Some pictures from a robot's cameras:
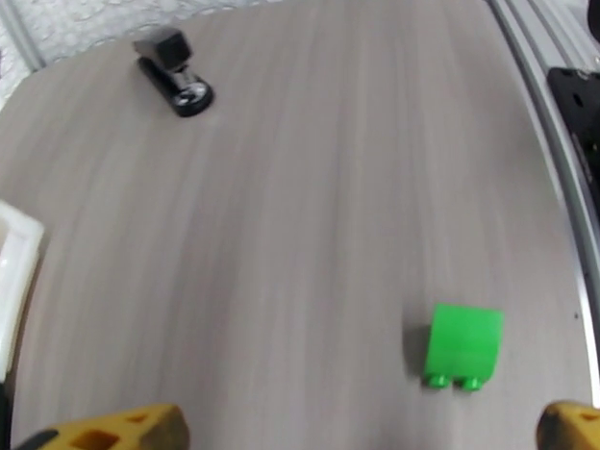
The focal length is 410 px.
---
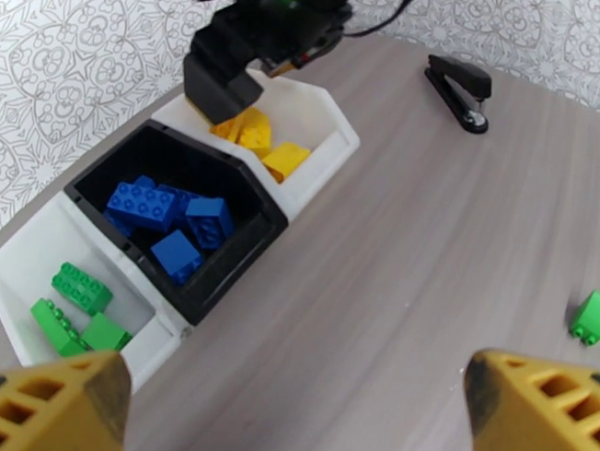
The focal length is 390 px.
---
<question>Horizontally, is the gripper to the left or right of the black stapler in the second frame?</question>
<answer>Left.</answer>
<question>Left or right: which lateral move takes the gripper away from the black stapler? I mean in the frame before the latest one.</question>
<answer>Right.</answer>
